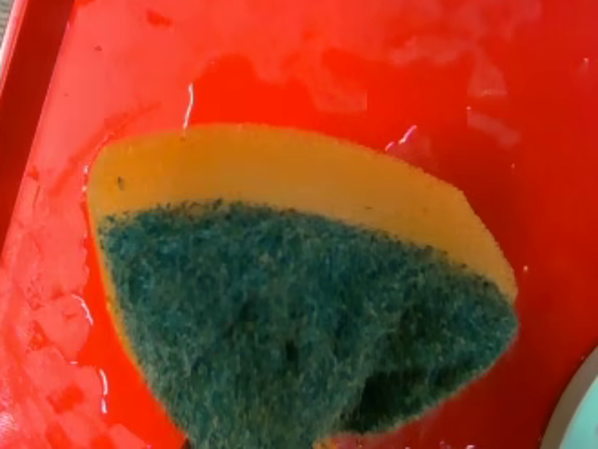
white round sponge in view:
No
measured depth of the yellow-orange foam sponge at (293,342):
7.2 centimetres
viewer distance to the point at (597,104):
23.2 centimetres
